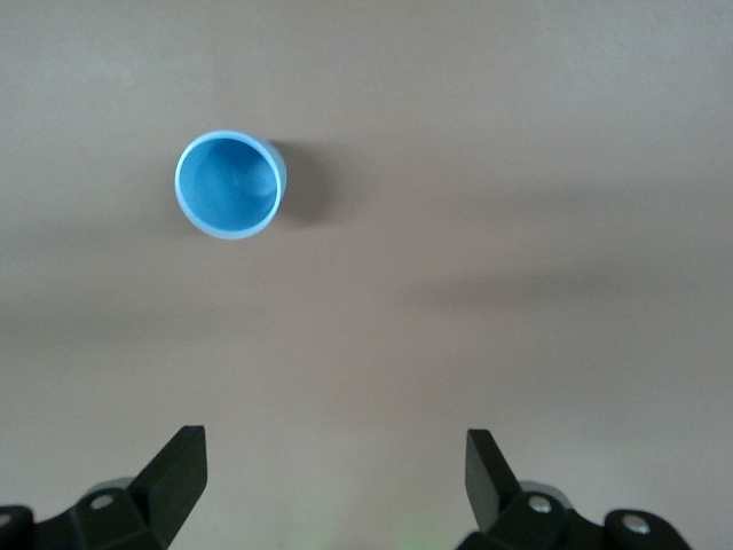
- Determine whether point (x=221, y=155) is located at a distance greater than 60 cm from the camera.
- no
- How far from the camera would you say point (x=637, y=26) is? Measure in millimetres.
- 395 mm
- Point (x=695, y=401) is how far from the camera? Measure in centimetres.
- 53.5 cm
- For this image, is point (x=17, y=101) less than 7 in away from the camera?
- no
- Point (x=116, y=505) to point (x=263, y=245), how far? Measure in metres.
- 0.364 m
